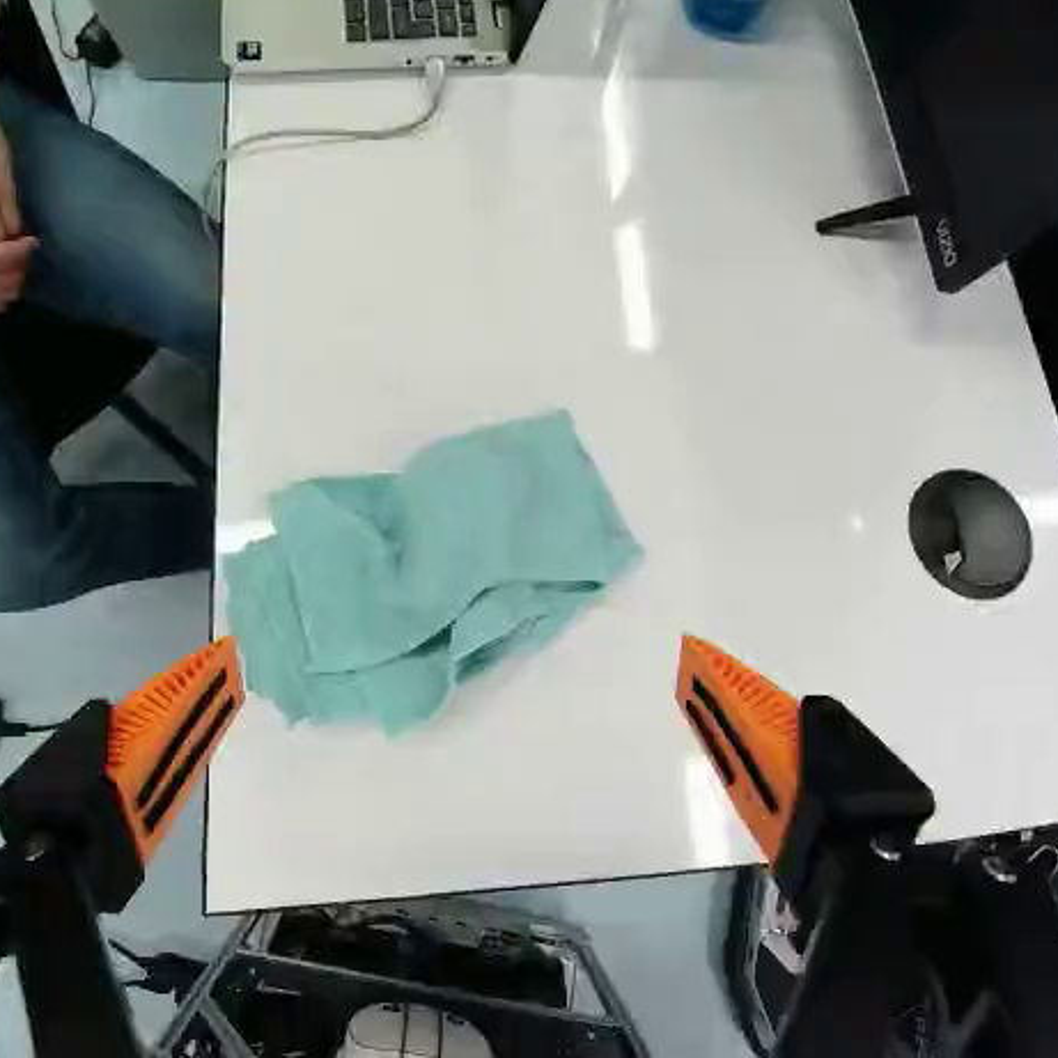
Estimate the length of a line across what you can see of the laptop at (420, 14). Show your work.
Physical span ≈ 24.4 cm
Edges: (223, 14), (538, 14)
Span in the image = 538 - 223 = 315 px
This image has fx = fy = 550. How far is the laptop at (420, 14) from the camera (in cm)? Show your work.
Distance from the camera = focal length · physical span / span in the image = 550 · 24.4 / 315 = 42.6 cm
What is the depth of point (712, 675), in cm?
15.4
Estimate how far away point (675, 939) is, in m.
0.98
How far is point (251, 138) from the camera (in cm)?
40.5
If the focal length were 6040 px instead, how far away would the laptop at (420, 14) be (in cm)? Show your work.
Distance from the camera = focal length · physical span / span in the image = 6040 · 24.4 / 315 = 467.9 cm
